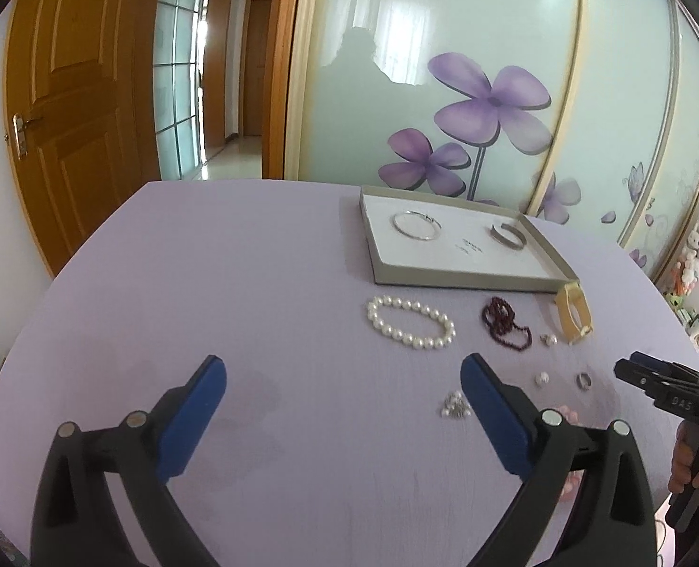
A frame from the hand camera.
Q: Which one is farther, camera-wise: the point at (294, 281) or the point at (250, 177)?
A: The point at (250, 177).
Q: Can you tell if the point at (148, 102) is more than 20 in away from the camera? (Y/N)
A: Y.
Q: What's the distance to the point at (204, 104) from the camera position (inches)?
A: 102.6 in.
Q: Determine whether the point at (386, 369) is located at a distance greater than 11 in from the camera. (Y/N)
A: N.
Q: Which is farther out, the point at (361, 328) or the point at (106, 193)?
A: The point at (106, 193).
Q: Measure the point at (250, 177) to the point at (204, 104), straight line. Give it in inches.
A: 55.9 in.
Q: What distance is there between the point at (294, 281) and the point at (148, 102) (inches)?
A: 68.7 in.
